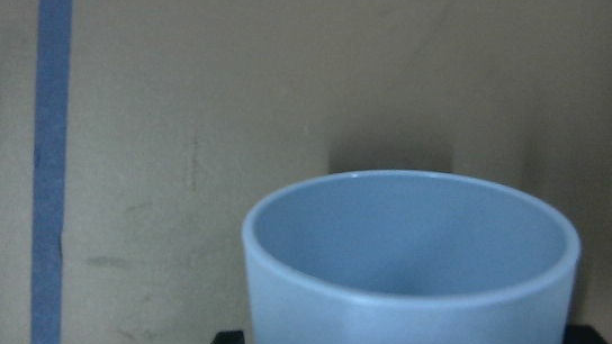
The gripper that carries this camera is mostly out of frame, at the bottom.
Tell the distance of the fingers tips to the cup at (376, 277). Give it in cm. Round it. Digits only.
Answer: 2
